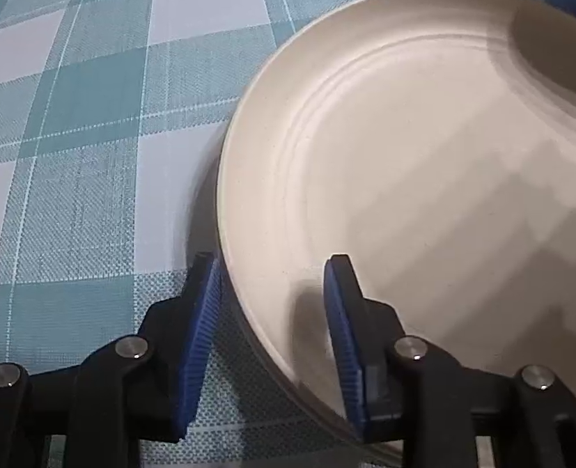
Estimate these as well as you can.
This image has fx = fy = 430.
[INFO] greater camera distance (point (309,108), point (239,215)): point (309,108)
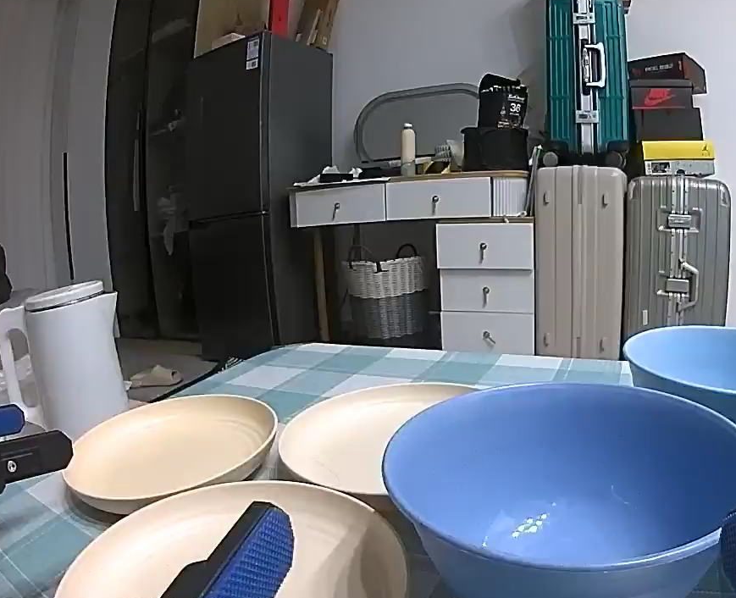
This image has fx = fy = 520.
[INFO] greater camera distance (point (115,196), point (206,107)): point (115,196)
